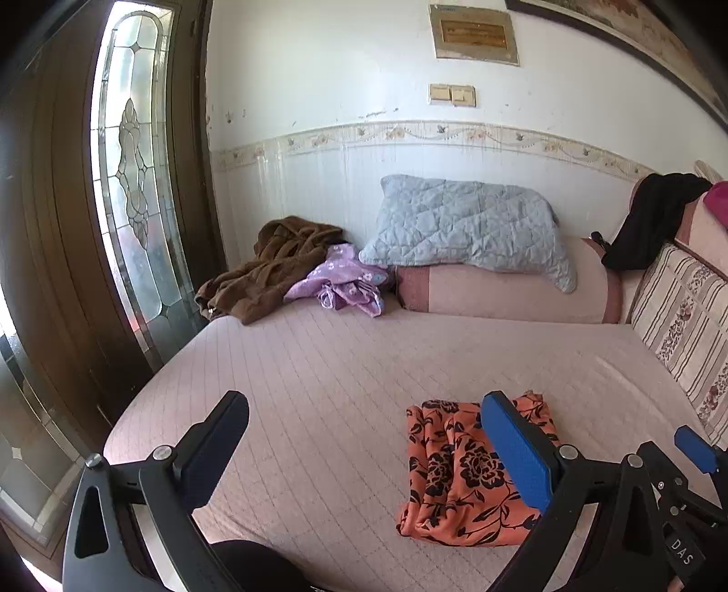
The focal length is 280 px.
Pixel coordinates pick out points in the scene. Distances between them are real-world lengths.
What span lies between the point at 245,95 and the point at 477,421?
1443 mm

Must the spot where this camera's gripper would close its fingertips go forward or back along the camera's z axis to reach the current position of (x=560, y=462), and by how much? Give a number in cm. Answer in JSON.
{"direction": "back", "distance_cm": 7.1}

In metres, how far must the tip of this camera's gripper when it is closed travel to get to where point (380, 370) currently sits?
0.461

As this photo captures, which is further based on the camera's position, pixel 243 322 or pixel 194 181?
pixel 194 181

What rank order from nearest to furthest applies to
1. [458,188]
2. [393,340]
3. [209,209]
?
[393,340], [458,188], [209,209]

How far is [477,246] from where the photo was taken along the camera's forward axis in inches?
27.08

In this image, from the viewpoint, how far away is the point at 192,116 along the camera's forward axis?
819mm

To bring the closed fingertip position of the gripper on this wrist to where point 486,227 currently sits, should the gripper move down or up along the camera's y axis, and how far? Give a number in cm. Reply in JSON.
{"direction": "up", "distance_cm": 26.9}

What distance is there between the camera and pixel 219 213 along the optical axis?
3.672 feet

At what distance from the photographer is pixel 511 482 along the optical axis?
0.905 feet

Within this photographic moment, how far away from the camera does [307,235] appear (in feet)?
3.455

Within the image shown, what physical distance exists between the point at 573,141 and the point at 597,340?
2.471ft

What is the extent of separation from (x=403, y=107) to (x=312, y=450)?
3.578 feet

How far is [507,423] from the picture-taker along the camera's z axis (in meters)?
0.089

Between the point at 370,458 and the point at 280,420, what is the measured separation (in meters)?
0.177

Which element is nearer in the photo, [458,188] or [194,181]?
[458,188]

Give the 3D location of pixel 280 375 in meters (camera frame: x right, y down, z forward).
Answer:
(-0.178, 0.134, 0.572)

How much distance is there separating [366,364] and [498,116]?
3.203 feet

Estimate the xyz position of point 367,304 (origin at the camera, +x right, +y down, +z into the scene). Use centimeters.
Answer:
(1.2, -2.3, 78.0)

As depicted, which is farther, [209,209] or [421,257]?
[209,209]

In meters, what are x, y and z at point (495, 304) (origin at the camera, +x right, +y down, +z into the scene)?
(0.394, -0.025, 0.767)

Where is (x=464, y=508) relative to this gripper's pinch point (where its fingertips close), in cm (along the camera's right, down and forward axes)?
(11.4, 18.5, 11.1)

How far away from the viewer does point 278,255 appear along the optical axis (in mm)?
1033

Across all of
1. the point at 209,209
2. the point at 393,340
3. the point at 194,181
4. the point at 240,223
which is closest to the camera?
the point at 393,340

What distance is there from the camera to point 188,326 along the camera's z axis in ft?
3.418

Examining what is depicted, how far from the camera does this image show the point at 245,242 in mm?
1261

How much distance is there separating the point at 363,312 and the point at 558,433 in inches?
23.43
